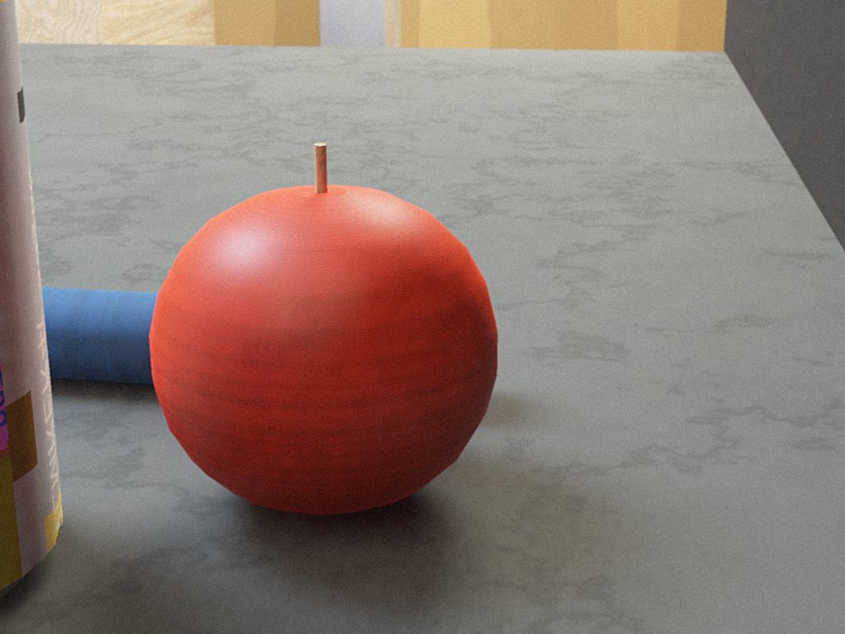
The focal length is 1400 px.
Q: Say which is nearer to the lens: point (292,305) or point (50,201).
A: point (292,305)
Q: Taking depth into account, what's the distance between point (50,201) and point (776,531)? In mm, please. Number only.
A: 380
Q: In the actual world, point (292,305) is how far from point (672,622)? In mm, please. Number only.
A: 94
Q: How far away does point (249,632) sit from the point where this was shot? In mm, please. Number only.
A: 259
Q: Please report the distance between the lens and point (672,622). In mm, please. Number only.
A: 261
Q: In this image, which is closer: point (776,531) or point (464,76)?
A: point (776,531)
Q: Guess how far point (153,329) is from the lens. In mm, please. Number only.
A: 293
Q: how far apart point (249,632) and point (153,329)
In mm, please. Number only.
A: 70
